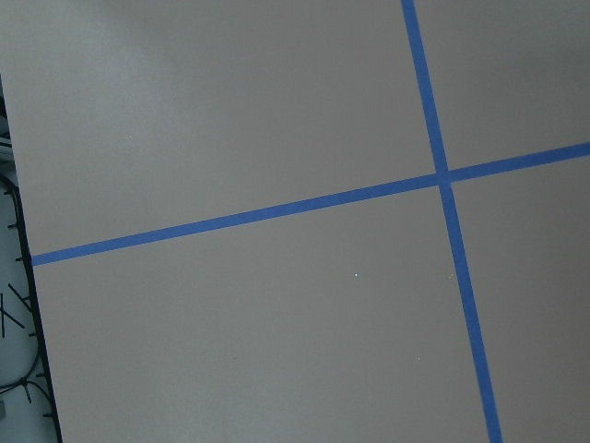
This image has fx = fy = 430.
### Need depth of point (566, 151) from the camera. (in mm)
345

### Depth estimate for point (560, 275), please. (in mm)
347

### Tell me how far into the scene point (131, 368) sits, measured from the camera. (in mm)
417

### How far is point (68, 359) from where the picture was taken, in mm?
428

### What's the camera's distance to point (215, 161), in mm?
399

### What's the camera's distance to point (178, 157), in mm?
405

